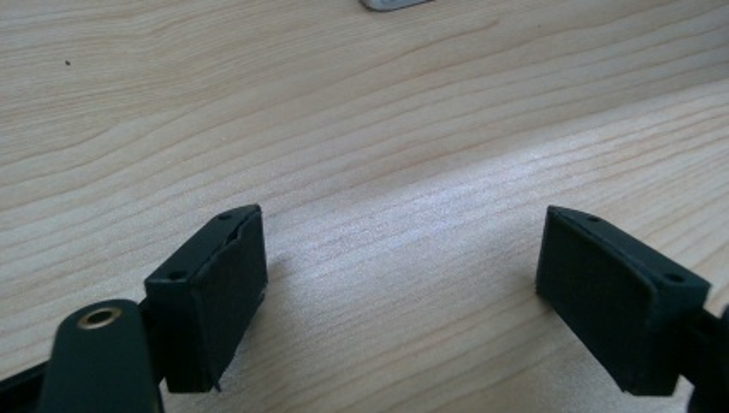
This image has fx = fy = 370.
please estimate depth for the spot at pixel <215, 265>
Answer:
In camera coordinates, the spot at pixel <215, 265> has a depth of 6.7 centimetres.
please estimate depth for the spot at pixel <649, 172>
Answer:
In camera coordinates, the spot at pixel <649, 172> has a depth of 12.2 centimetres.
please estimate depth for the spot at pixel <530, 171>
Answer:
In camera coordinates, the spot at pixel <530, 171> has a depth of 12.2 centimetres.
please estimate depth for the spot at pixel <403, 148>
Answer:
In camera coordinates, the spot at pixel <403, 148> has a depth of 12.7 centimetres.
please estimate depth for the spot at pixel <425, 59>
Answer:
In camera coordinates, the spot at pixel <425, 59> has a depth of 14.7 centimetres.
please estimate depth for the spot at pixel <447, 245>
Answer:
In camera coordinates, the spot at pixel <447, 245> has a depth of 11.0 centimetres.
